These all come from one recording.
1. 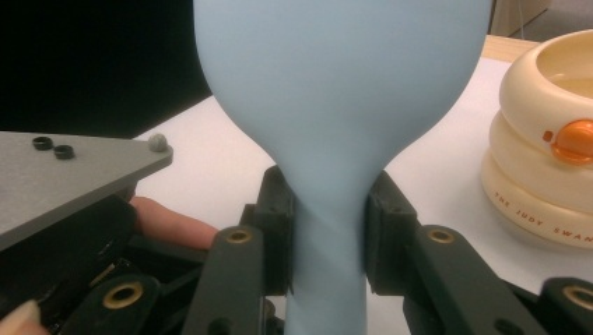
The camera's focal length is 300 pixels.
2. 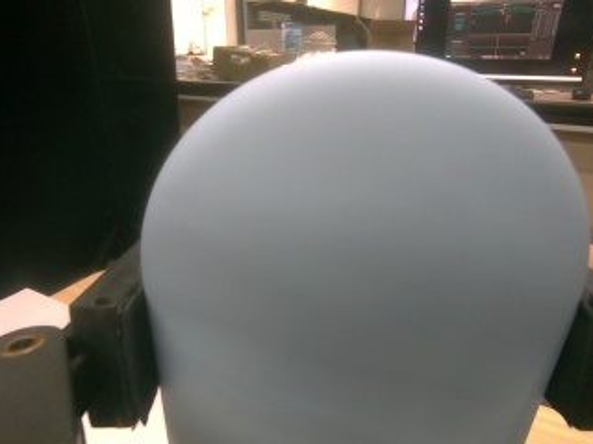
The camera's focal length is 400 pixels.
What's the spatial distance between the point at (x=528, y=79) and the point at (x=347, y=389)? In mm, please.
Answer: About 1743 millimetres
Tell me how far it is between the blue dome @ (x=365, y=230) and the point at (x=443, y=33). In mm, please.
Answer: About 1740 millimetres
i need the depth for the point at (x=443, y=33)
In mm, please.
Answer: About 1539 millimetres
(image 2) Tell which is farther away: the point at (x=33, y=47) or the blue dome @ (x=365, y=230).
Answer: The point at (x=33, y=47)
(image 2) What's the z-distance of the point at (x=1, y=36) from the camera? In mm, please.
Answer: About 978 millimetres
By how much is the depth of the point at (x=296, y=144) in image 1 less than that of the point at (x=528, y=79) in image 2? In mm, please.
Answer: 1398 millimetres
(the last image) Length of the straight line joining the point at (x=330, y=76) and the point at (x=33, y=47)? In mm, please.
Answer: About 1263 millimetres
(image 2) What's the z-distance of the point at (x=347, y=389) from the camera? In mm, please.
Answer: About 66 millimetres
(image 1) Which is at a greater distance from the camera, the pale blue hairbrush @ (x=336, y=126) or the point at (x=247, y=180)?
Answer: The point at (x=247, y=180)
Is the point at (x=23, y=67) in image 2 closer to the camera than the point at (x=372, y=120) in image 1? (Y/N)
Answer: N
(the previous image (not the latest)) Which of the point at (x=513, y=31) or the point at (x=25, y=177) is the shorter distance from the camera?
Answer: The point at (x=25, y=177)
